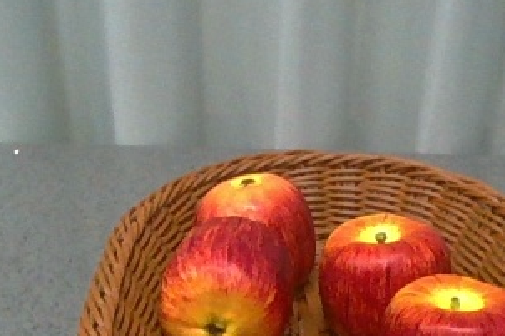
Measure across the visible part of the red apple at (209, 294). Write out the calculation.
Real size ≈ 6.2 cm
Opposite edges: (161, 294), (291, 294)
Size in the image = 291 − 161 = 130 px
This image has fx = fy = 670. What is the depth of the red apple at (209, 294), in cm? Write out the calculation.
Distance = focal length × real size / size in the image = 670 × 6.2 / 130 = 32.0 cm
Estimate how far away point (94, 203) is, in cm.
54.6
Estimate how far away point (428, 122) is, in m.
0.66
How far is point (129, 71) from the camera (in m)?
0.64
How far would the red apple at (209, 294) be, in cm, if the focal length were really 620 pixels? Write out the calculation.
Distance = focal length × real size / size in the image = 620 × 6.2 / 130 = 29.6 cm
